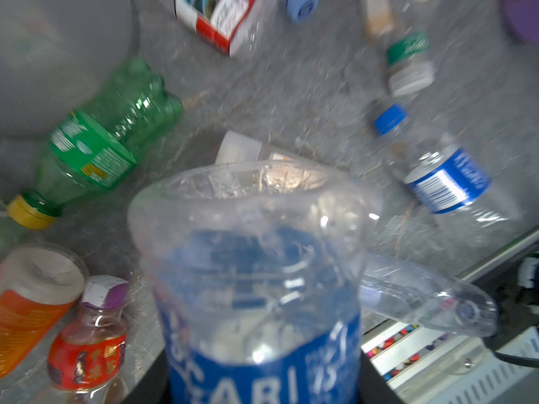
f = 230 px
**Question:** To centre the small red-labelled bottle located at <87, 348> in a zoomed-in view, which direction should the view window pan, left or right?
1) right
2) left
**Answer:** 2)

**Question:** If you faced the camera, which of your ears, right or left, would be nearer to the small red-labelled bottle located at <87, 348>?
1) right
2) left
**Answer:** 1)

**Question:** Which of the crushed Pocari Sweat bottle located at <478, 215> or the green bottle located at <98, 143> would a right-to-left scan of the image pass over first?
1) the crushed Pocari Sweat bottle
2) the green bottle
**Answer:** 1)

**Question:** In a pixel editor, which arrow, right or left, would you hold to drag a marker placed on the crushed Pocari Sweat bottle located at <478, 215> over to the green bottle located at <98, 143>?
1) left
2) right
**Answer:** 1)

